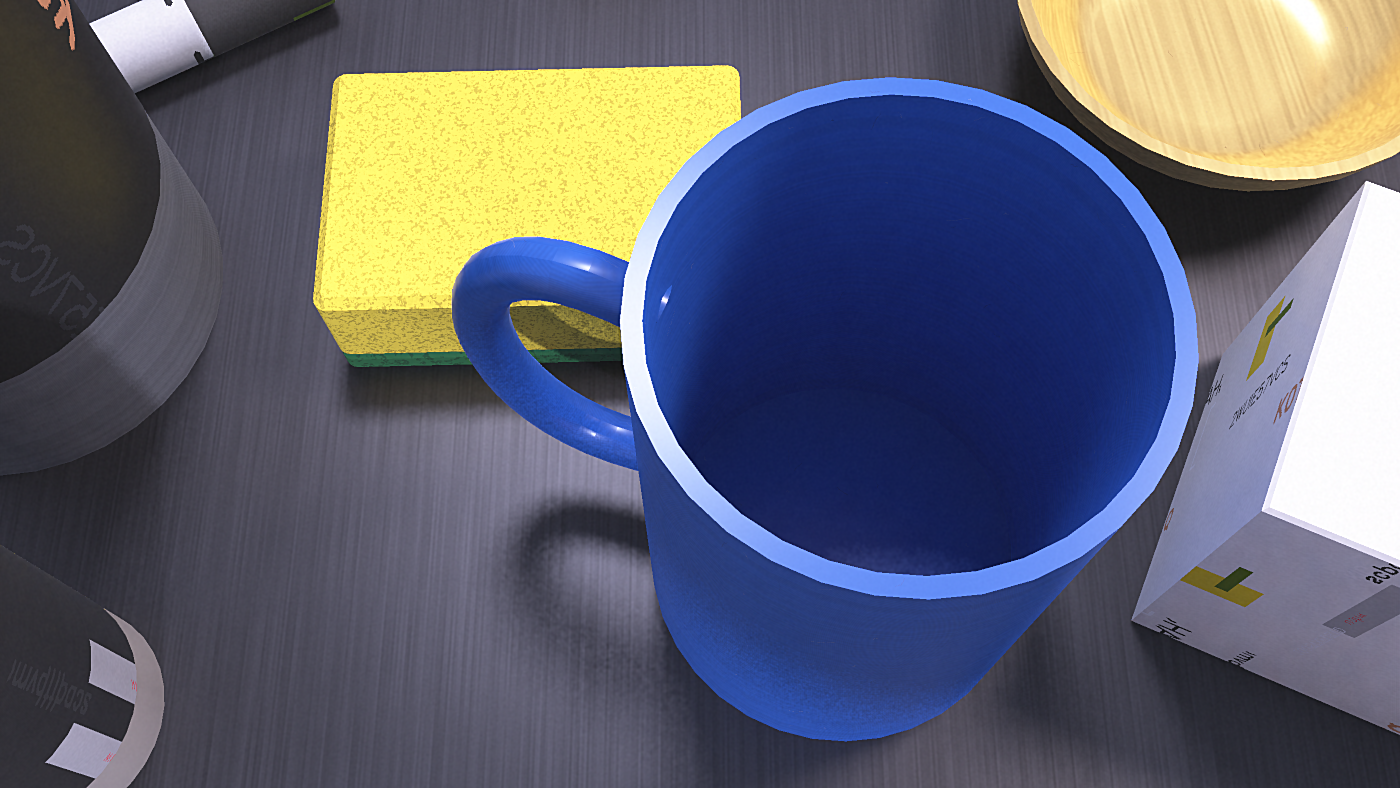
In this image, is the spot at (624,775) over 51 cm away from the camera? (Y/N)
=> N
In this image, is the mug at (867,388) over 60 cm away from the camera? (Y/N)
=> N
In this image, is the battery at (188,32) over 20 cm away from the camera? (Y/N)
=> Y
